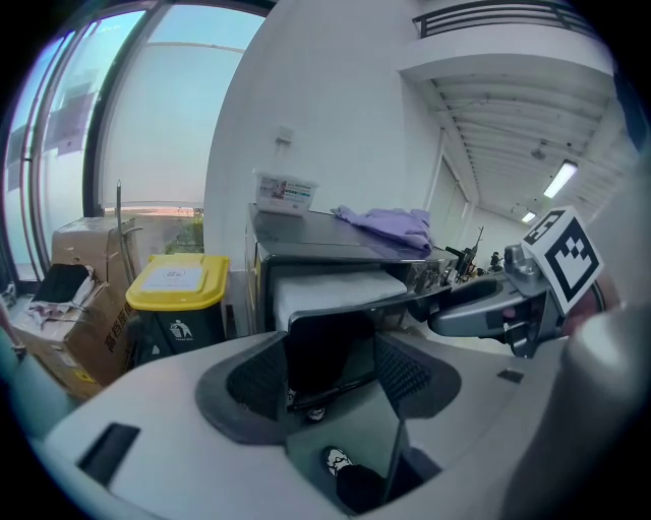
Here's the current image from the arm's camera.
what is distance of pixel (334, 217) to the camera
Approximately 53.4 cm
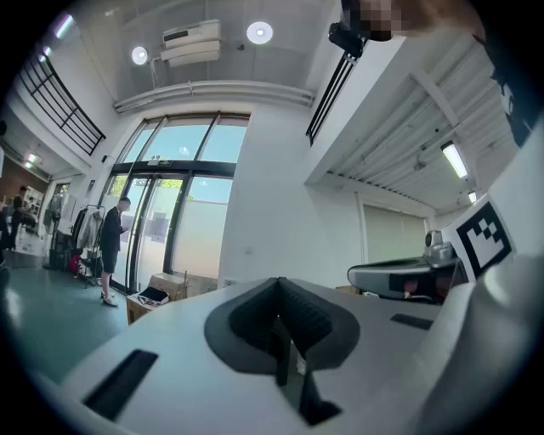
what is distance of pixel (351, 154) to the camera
Approximately 166.0 cm
